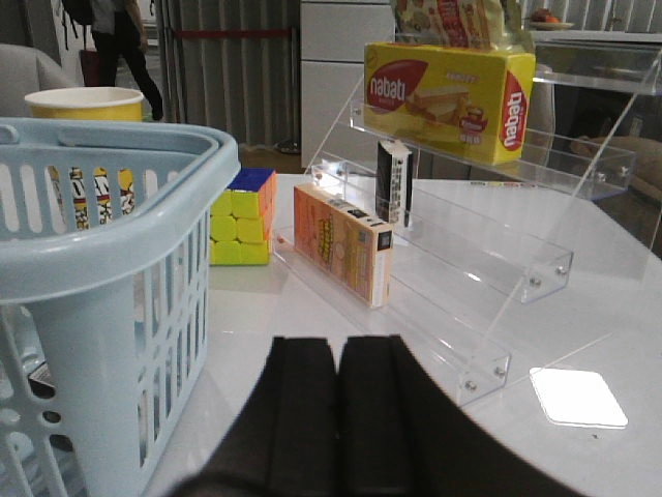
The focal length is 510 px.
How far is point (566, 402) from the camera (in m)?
0.388
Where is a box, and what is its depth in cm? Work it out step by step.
Position in the image: (451, 100)
Endpoints: (443, 151), (450, 48)
Span in pixels = sqrt((450 - 443)^2 + (151 - 48)^2) = 103 px
True span ≈ 9.2 cm
Depth = focal length * true span / span in pixels = 510 * 9.2 / 103 = 45.6 cm
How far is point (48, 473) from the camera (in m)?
0.260
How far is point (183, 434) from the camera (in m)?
0.352
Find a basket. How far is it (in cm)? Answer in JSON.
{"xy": [104, 300], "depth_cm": 21.4}
